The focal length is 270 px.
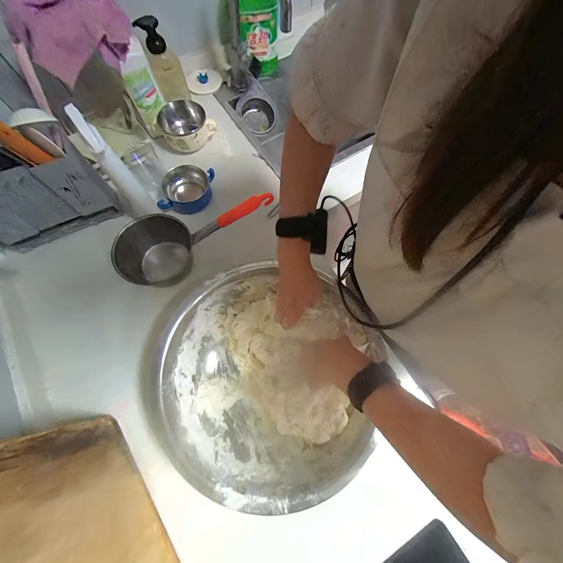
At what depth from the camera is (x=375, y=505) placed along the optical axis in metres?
0.53

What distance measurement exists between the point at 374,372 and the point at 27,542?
420mm

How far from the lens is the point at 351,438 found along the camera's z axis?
0.44 m

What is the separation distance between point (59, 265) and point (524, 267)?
2.812ft

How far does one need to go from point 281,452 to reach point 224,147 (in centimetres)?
79.5

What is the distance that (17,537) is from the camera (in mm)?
281

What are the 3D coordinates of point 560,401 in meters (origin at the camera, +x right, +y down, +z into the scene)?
(0.141, 0.061, 0.137)

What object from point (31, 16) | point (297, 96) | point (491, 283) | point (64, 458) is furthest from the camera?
point (31, 16)

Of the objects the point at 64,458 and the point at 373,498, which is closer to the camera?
the point at 64,458

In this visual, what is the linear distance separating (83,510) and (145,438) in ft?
0.77

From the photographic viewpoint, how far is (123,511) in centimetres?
40.8

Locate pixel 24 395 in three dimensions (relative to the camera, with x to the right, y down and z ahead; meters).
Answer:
(-0.487, 0.216, 0.511)

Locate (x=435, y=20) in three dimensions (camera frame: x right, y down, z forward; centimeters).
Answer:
(9.2, -15.5, 16.1)

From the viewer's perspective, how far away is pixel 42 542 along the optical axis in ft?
0.97

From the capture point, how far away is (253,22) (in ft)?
2.41

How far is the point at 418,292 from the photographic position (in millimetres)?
288

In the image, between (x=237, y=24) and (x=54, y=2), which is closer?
(x=54, y=2)

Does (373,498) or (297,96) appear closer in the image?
(297,96)

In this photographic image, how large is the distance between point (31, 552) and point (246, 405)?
1.032 feet

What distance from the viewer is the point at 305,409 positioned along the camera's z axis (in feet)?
1.46

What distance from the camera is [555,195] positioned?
15.5cm

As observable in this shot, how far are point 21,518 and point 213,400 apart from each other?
10.74 inches

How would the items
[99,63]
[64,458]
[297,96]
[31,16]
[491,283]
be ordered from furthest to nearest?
[99,63] > [31,16] > [64,458] > [297,96] > [491,283]
